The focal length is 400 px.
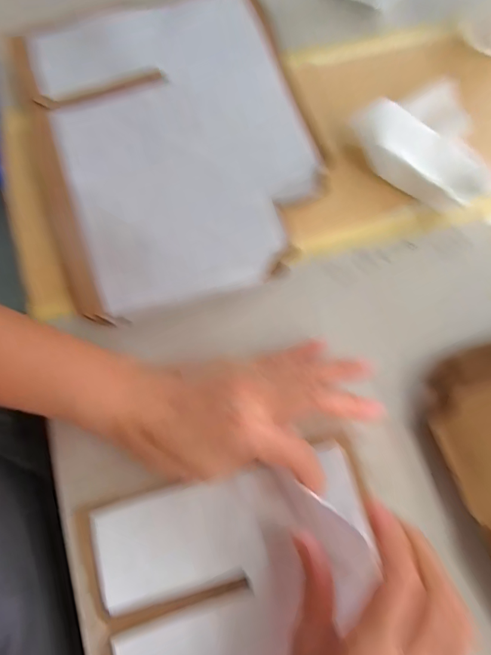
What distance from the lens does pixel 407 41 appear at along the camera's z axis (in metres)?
0.322

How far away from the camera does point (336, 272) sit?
0.988 ft

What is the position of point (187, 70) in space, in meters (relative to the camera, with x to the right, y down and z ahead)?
(-0.047, -0.211, 0.316)

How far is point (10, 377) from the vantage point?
25.3cm

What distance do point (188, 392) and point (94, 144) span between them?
0.636ft

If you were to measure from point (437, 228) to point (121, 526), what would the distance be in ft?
1.046

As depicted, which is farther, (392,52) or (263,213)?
(392,52)

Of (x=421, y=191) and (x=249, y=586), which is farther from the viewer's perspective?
(x=421, y=191)

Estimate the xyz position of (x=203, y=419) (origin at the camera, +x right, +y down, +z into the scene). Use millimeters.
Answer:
(-24, 53, 235)

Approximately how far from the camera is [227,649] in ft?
0.866

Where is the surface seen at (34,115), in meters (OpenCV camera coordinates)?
(-0.161, -0.163, 0.303)

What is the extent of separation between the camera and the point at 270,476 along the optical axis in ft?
0.911

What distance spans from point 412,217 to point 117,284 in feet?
0.768

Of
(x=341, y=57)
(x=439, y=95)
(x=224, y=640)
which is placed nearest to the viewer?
(x=224, y=640)

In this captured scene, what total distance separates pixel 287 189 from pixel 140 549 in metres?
0.273

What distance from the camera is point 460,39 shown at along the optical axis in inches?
12.53

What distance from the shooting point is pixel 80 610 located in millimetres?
277

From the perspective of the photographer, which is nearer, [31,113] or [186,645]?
[186,645]

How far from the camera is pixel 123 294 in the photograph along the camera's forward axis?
0.281 metres

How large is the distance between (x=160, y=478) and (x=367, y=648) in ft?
0.504

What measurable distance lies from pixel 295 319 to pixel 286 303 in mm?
15

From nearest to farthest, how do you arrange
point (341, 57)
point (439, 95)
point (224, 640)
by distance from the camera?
point (224, 640)
point (439, 95)
point (341, 57)

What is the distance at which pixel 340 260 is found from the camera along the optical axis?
0.302 m
